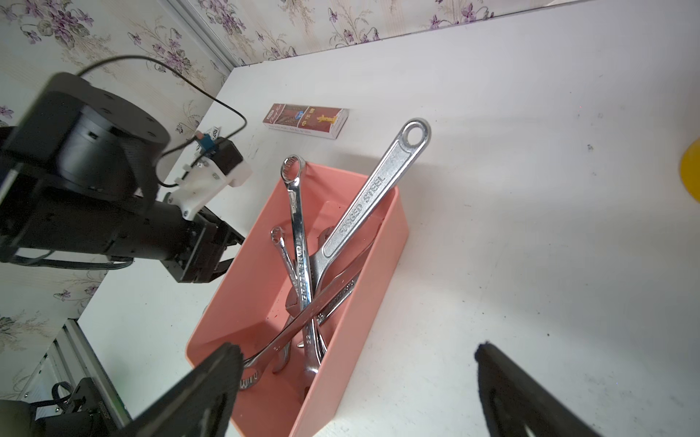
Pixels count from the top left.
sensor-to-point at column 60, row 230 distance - 7 inches
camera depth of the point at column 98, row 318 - 20 inches
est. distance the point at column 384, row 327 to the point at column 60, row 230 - 11 inches
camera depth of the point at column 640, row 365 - 7 inches
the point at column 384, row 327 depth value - 10 inches
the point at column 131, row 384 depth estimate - 15 inches
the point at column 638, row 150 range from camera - 9 inches
